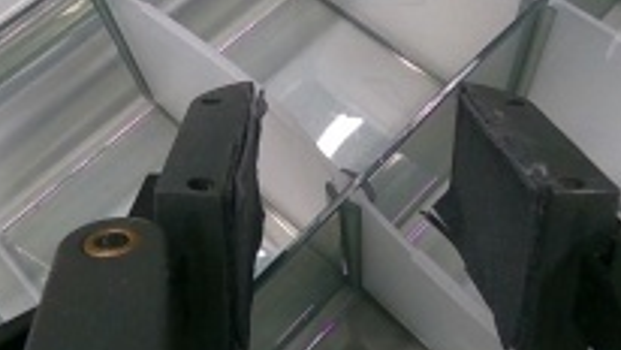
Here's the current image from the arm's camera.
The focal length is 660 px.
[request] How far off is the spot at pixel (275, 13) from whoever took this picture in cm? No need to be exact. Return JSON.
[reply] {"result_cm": 16}
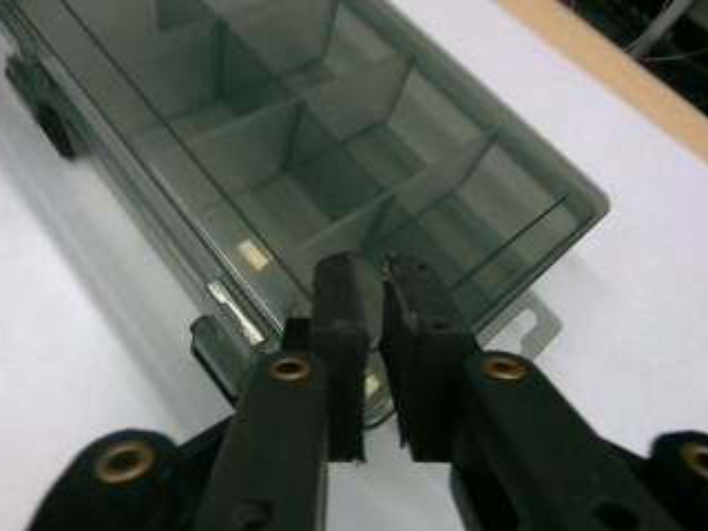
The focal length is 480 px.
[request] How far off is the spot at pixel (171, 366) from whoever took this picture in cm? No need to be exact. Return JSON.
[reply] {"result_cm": 15}
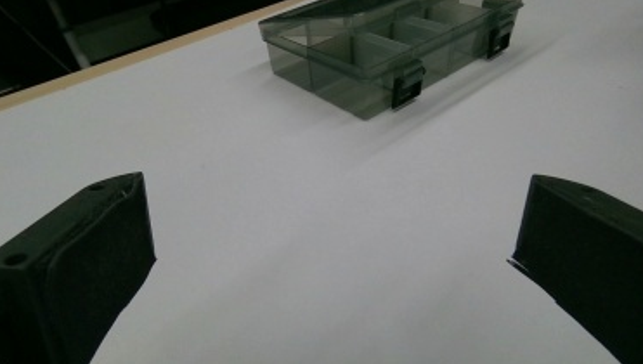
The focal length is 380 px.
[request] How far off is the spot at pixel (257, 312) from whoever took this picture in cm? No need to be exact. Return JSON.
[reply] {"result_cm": 17}
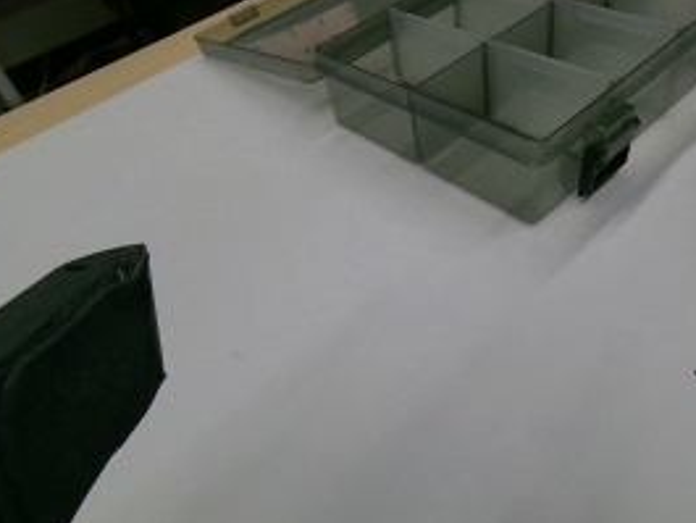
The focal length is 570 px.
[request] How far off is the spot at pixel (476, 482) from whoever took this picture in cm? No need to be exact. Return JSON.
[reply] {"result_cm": 16}
